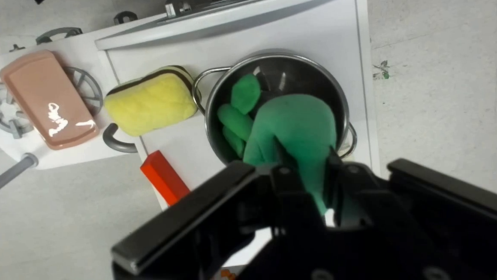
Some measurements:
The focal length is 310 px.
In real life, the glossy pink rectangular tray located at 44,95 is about 22.8 centimeters long.
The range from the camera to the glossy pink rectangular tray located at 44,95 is 71.9 centimeters.
